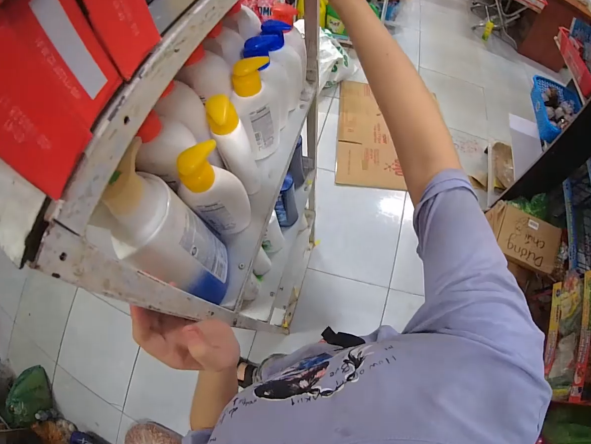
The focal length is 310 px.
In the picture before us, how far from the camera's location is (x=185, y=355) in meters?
0.209

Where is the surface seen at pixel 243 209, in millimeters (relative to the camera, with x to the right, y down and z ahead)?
(-62, -14, 364)

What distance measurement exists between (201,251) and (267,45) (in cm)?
24.4

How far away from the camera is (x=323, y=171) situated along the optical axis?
1566 millimetres

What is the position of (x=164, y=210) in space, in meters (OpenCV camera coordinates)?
(-0.098, -0.007, 0.214)

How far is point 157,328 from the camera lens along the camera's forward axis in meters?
0.209

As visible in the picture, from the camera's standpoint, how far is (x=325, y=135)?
1.623 m

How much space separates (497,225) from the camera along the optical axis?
1047 mm

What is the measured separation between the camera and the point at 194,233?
264mm

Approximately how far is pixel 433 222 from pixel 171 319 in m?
0.230

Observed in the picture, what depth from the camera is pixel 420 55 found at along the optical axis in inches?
72.08

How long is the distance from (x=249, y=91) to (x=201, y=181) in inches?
4.91

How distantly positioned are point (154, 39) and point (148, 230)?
140 mm

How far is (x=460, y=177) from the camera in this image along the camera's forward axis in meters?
0.239

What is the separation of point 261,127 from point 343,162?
1.219 meters

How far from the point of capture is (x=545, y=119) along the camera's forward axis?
0.803 metres

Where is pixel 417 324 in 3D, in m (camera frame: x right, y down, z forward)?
(0.114, 0.099, 0.264)
